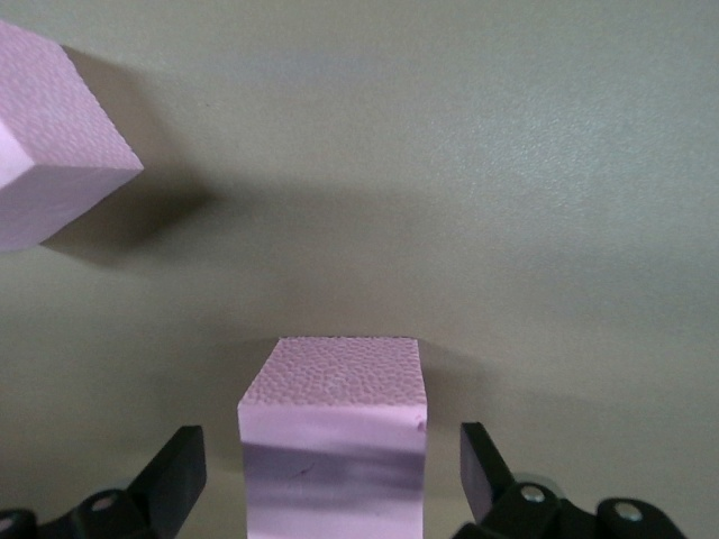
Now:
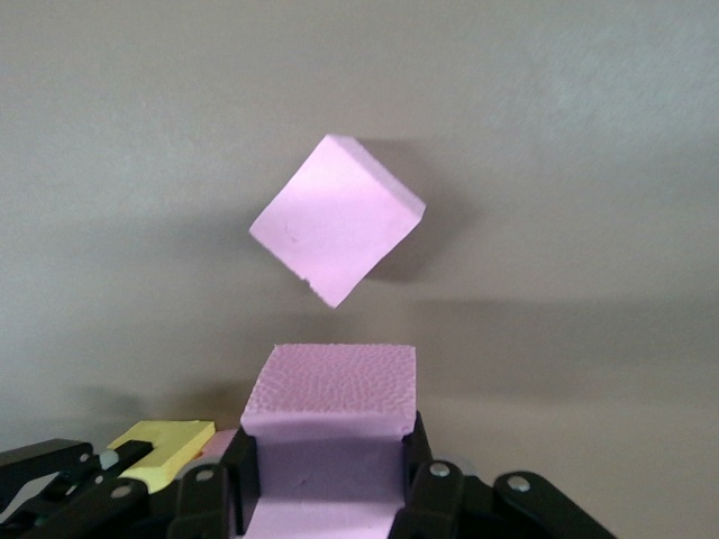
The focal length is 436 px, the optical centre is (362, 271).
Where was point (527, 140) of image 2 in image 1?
[289, 114]
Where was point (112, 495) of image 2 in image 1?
on the gripper
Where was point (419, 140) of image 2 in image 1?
[150, 74]
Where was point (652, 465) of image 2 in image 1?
out of view
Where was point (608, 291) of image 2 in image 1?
[358, 340]
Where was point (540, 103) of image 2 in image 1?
[313, 69]
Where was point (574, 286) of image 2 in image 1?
[318, 324]
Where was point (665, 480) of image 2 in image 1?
out of view
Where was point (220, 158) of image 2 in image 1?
out of view
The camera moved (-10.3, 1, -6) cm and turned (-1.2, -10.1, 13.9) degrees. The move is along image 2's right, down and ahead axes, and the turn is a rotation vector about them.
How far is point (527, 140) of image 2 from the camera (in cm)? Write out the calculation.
In image 1: (289, 114)
Lens distortion: small
Corrected for the turn = (289, 114) rotated by (1.2, 10.1, -13.9) degrees = (330, 120)
Parallax in x = 330 − 527 = -197 px
Pixels from centre = 330 − 362 = -32 px
Depth = (focal length × move right − pixels from centre × move ahead) ÷ parallax = (436 × (-10.3) − (-32) × (-6)) ÷ (-197) = (-4490.8 − 192) ÷ (-197) = -4682.8 ÷ (-197) = 23.8 cm
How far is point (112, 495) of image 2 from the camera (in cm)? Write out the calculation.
In image 1: it moves with the camera, so can't triangulate
Depth by eye ≈ 10.3 cm
